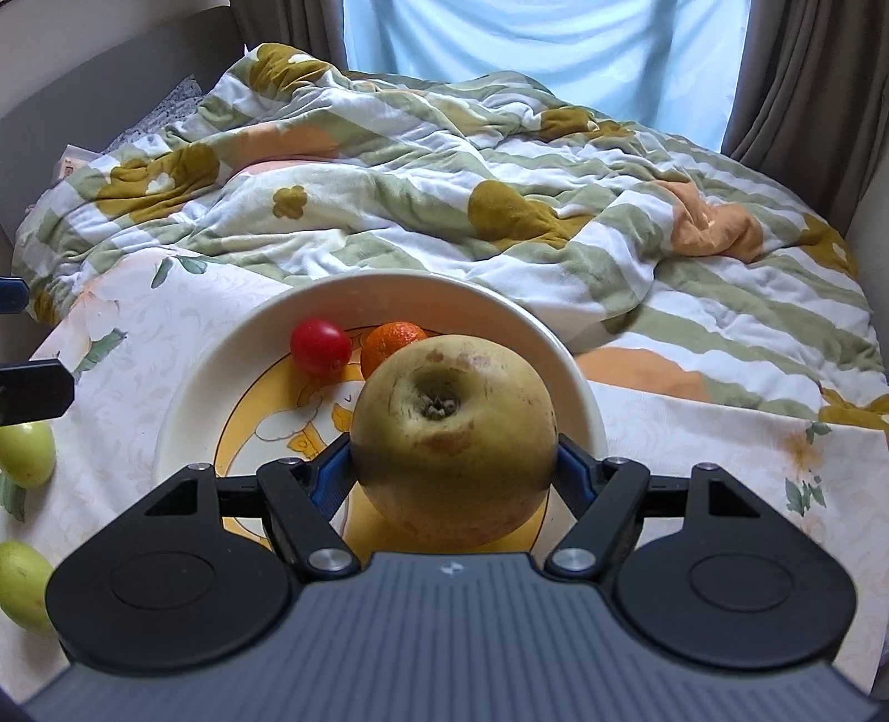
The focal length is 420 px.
Query: Would the yellow-green apple need a longer hook than the tomato located at 321,346 to pull it in to the camera?
Result: no
Query: If you had to point to where the bowl located at 578,389 is, would you point left or right of centre?
Result: right
Query: Placing a thin print of this photo face up on a lightbox and looking down, which side would the bowl located at 578,389 appear on: left or right?
Result: right
